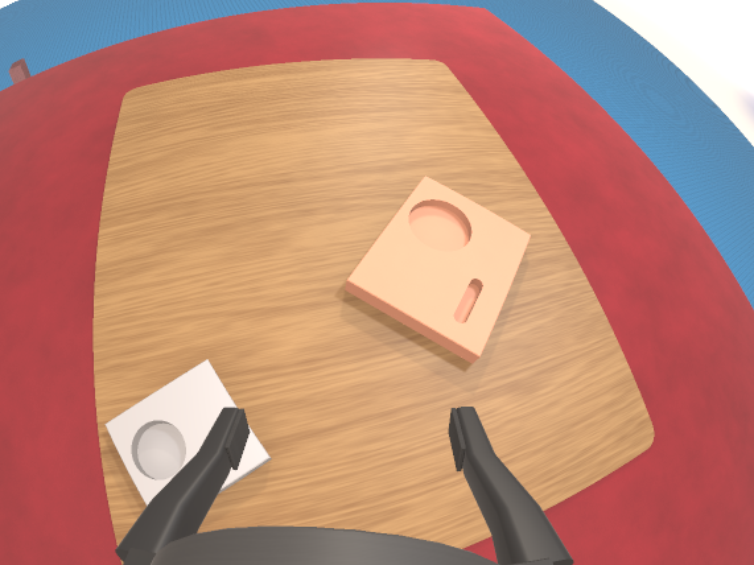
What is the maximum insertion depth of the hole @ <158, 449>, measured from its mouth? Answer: 0.008 meters
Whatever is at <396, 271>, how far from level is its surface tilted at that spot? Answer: 0 deg
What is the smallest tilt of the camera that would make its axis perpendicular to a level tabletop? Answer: 32 deg
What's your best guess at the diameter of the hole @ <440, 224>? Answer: 0.043 meters
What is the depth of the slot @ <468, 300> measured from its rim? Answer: 0.006 meters
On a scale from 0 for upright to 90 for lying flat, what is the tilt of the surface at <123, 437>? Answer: 90 deg
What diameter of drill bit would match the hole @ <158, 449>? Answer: 0.030 meters
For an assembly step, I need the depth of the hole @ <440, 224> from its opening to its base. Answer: 0.006 meters
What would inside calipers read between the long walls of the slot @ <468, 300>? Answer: 0.008 meters
